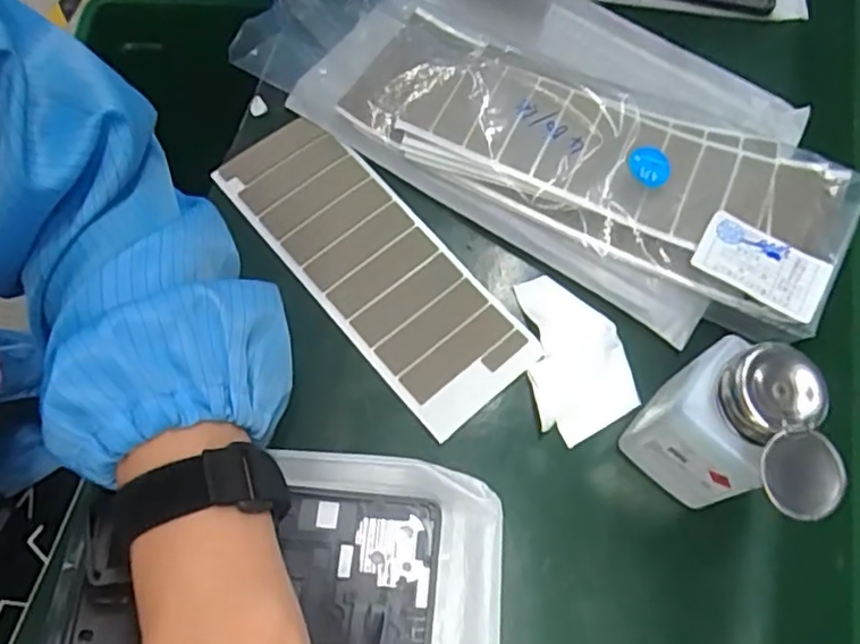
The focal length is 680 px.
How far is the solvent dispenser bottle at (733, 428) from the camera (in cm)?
31.1
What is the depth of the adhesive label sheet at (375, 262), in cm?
39.6
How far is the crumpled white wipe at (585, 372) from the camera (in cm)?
37.8
